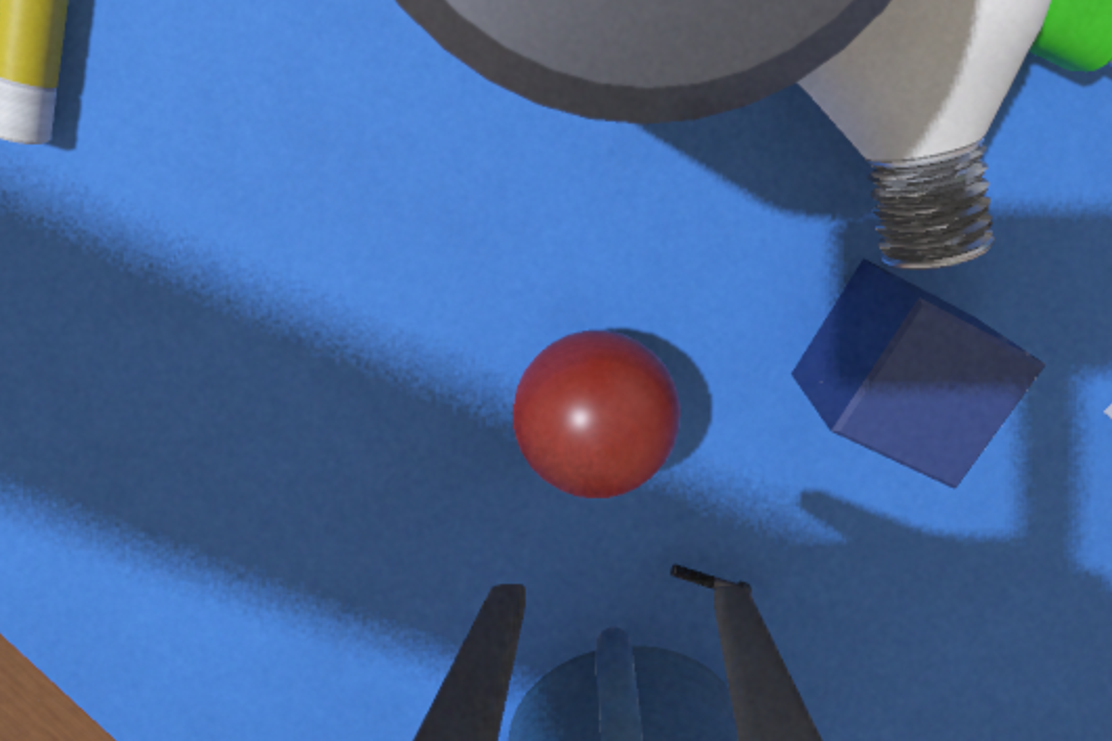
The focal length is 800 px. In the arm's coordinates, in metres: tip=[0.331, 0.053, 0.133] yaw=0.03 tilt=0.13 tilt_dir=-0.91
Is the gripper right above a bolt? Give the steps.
Bolt: at (704, 578)
Going straight down, the gripper lands at: (607, 484)
Error right in the picture ~ 0.032 m
Error up in the picture ~ -0.056 m
Picture right, in the arm's axes = (cos(yaw), sin(yaw)) = (cos(0.03), sin(0.03)) = (1.000, 0.030)
Picture up, in the arm's axes = (-sin(yaw), cos(yaw)) = (-0.030, 1.000)
Move = error right * picture right + error up * picture up = 0.032 * (1.000, 0.030) + (-0.056) * (-0.030, 1.000) = (0.034, -0.055) m
Target = tip + move = (0.331, 0.053) + (0.034, -0.055) = (0.365, -0.002) m
Length of the move = sqrt(0.034**2 + (-0.055)**2) = 0.065 m
Lined up (within 0.02 m)? 0.065 >= 0.02, so no
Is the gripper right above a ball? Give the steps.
Ball: at (595, 413)
Going straight down, the gripper lands at: (607, 484)
Error right in the picture ~ -0.002 m
Error up in the picture ~ 0.019 m
Picture right, in the arm's axes = (cos(yaw), sin(yaw)) = (cos(0.03), sin(0.03)) = (1.000, 0.030)
Picture up, in the arm's axes = (-sin(yaw), cos(yaw)) = (-0.030, 1.000)
Move = error right * picture right + error up * picture up = -0.002 * (1.000, 0.030) + 0.019 * (-0.030, 1.000) = (-0.003, 0.019) m
Target = tip + move = (0.331, 0.053) + (-0.003, 0.019) = (0.328, 0.072) m
Length of the move = sqrt((-0.003)**2 + 0.019**2) = 0.019 m
Lined up (within 0.02 m)? 0.019 < 0.02, so yes
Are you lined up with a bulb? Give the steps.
Bulb: at (945, 65)
Going straight down, the gripper lands at: (607, 484)
Error right in the picture ~ 0.064 m
Error up in the picture ~ 0.095 m
Picture right, in the arm's axes = (cos(yaw), sin(yaw)) = (cos(0.03), sin(0.03)) = (1.000, 0.030)
Picture up, in the arm's axes = (-sin(yaw), cos(yaw)) = (-0.030, 1.000)
Move = error right * picture right + error up * picture up = 0.064 * (1.000, 0.030) + 0.095 * (-0.030, 1.000) = (0.061, 0.097) m
Target = tip + move = (0.331, 0.053) + (0.061, 0.097) = (0.392, 0.150) m
Length of the move = sqrt(0.061**2 + 0.097**2) = 0.115 m
Lined up (within 0.02 m)? 0.115 >= 0.02, so no
